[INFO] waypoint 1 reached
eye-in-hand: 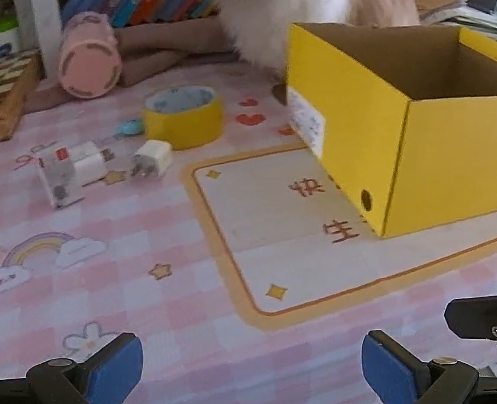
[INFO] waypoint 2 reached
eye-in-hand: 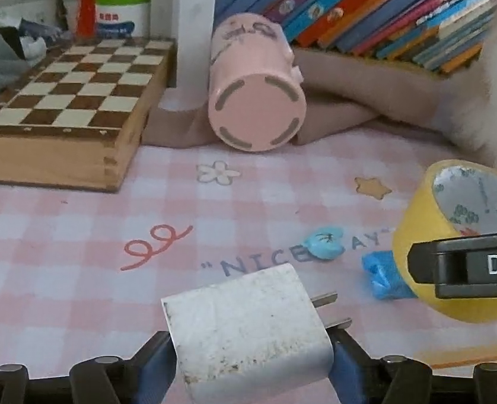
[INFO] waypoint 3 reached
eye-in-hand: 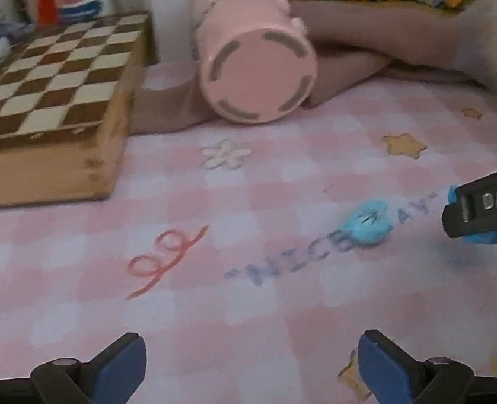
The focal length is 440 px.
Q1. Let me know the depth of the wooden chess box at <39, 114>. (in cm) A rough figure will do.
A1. Approximately 28 centimetres

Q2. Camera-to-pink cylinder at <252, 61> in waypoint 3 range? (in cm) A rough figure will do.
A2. Approximately 31 centimetres

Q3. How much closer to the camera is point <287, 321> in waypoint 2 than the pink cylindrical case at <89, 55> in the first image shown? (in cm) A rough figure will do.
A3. 40 centimetres

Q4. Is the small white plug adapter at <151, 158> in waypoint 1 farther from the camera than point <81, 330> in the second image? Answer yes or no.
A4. Yes

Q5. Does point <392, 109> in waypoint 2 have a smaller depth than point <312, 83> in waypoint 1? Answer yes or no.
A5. No

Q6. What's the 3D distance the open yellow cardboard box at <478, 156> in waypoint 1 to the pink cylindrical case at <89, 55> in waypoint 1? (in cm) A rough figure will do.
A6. Approximately 47 centimetres

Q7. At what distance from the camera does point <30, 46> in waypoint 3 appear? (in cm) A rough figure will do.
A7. Approximately 41 centimetres

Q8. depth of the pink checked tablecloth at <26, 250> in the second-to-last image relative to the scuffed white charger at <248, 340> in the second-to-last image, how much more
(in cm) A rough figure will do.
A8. Approximately 16 centimetres

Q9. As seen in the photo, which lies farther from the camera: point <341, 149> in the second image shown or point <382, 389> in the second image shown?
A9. Point <341, 149> in the second image shown

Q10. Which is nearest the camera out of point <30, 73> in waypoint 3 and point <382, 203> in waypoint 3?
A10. Point <382, 203> in waypoint 3

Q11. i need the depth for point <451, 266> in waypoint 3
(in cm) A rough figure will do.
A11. Approximately 24 centimetres

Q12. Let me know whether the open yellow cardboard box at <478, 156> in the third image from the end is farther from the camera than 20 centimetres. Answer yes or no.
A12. Yes

